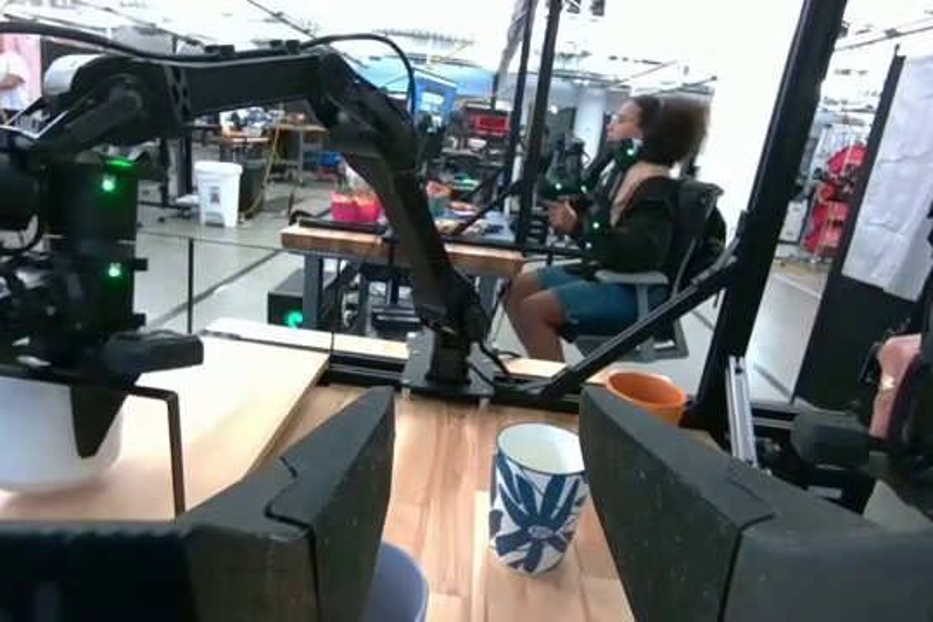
Which way, left or right, would the blue-flowered mug near (x=538, y=476) travel in the picture if someone kicked it straight at the white mug near (x=23, y=458)?
Left
If we keep only the pixel columns to the right of the blue-flowered mug near (x=538, y=476)'s center, is the white mug near (x=23, y=458)'s center kept?
No
